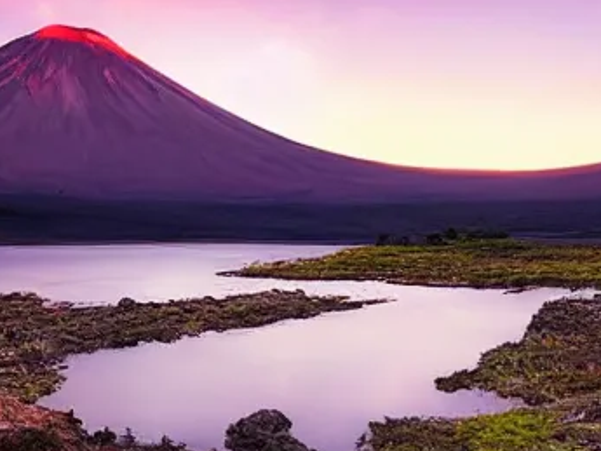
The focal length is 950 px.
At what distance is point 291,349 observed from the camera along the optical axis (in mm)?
23774

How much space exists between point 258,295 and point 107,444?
2326 centimetres

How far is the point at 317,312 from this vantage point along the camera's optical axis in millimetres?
31734

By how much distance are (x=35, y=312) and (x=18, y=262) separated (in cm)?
4291

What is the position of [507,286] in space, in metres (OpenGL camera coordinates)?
(8.82, -2.66, -39.68)

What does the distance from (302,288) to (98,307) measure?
10.9 m

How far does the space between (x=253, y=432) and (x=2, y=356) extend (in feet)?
31.9

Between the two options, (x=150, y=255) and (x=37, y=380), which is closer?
(x=37, y=380)

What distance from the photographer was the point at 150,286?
150 ft

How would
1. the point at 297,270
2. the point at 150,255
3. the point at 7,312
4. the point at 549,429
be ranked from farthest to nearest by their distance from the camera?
1. the point at 150,255
2. the point at 297,270
3. the point at 7,312
4. the point at 549,429

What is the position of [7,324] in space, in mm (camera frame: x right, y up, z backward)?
(-7214, -2558, -26907)

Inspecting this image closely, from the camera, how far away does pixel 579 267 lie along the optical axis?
4533 cm

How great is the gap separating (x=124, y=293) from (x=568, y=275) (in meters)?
18.7

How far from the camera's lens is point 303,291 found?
38.7 meters

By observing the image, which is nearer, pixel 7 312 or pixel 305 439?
pixel 305 439

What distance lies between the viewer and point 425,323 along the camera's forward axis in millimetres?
28028

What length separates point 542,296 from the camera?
3464cm

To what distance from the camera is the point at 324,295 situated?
3727cm

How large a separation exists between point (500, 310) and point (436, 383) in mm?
13261

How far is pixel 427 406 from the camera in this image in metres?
15.9

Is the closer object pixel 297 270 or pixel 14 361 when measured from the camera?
pixel 14 361

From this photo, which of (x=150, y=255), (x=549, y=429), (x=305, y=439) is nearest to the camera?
(x=549, y=429)

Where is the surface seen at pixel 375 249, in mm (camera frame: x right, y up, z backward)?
(4976, -1626, -61844)
